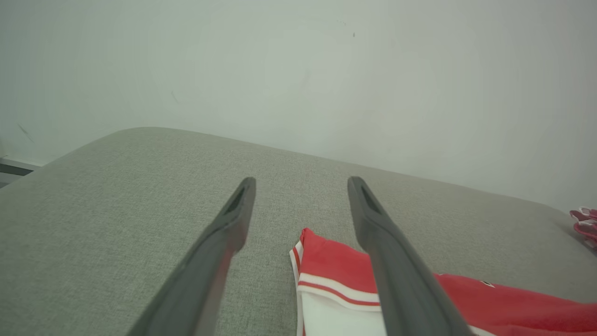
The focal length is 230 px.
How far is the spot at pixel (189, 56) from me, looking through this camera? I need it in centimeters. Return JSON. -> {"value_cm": 52}
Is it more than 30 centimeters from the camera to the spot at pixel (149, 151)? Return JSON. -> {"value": true}
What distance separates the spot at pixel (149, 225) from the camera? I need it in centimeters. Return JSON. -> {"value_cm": 23}
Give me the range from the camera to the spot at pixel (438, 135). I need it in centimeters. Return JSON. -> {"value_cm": 62}
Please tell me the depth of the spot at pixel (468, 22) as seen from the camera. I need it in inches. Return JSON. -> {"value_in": 19}
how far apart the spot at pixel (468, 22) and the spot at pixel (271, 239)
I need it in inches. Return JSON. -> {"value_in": 25}
